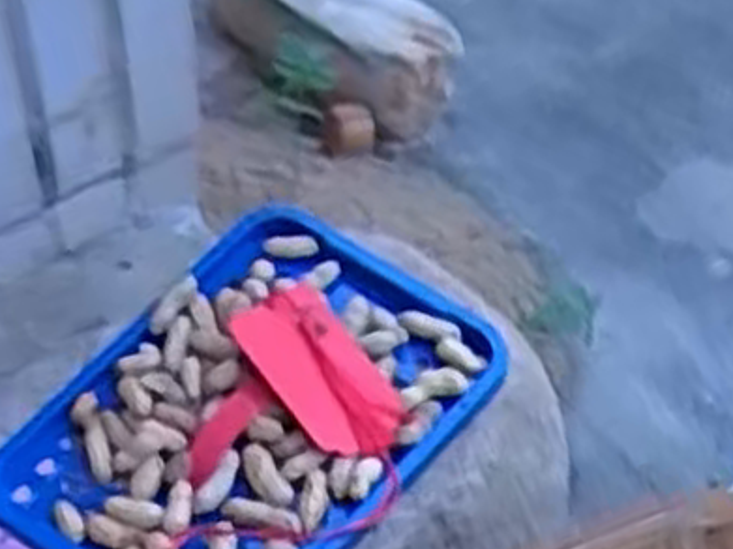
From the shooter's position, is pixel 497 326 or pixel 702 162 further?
pixel 702 162

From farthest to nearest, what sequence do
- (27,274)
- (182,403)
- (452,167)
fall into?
(452,167) > (27,274) > (182,403)

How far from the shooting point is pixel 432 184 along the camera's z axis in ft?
4.21

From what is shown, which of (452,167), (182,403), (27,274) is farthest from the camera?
(452,167)

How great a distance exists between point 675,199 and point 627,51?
0.19 m

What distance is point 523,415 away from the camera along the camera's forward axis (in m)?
0.77

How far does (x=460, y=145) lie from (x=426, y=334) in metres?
0.56

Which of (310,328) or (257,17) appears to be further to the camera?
(257,17)

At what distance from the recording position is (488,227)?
4.111 ft

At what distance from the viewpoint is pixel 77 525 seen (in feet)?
2.27

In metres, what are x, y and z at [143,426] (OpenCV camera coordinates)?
(-0.115, 0.078, 0.728)

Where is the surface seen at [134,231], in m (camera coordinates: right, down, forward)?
(-0.185, -0.034, 1.133)

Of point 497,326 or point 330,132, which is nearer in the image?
point 497,326

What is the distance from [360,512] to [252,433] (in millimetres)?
69

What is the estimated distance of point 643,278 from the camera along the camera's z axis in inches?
48.46

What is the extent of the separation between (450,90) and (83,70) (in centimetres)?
40.4

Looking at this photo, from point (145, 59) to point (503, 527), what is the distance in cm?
48.1

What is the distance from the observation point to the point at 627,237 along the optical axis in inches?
49.51

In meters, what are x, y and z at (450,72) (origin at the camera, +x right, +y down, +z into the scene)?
(0.075, -0.180, 1.306)

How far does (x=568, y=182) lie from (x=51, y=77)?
0.49 metres

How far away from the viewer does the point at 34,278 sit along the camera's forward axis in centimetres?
110.6

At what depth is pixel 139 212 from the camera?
1131mm

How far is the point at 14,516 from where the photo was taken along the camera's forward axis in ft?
2.36
